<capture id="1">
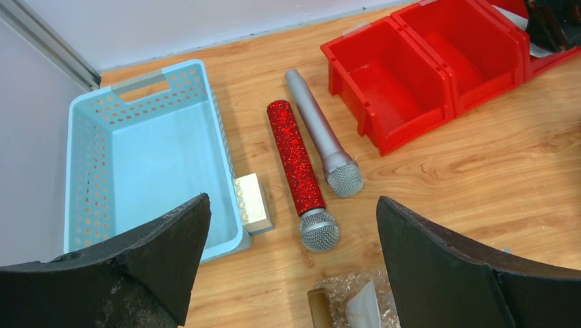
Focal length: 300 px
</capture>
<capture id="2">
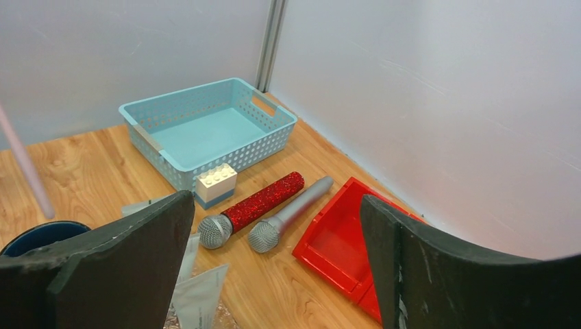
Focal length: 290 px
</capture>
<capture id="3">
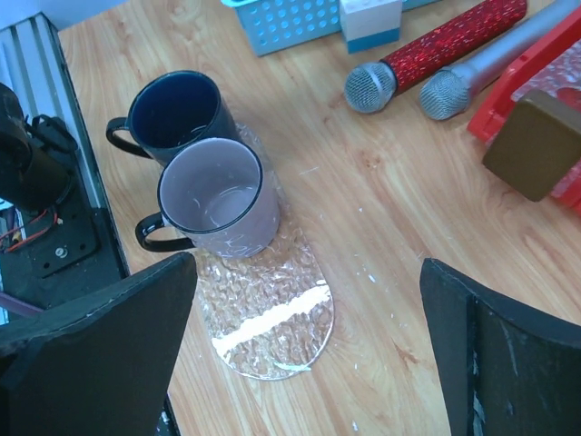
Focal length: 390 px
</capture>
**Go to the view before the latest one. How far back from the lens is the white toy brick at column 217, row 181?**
Roughly 48.8 cm

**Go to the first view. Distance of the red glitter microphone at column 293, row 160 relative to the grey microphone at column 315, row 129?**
Roughly 5.9 cm

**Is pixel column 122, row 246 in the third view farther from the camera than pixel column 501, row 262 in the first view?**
Yes

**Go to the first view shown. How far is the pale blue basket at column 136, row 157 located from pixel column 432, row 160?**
Roughly 46.2 cm

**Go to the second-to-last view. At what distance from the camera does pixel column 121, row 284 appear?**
Roughly 8.5 cm

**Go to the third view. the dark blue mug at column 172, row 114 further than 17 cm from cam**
Yes

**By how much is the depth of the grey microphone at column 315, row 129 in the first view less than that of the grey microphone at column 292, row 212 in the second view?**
7.8 cm

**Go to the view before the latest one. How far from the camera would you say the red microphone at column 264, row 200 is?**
Roughly 51.3 cm

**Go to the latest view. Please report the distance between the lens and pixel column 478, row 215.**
Roughly 36.2 cm

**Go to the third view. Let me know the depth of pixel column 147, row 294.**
Roughly 11.1 cm

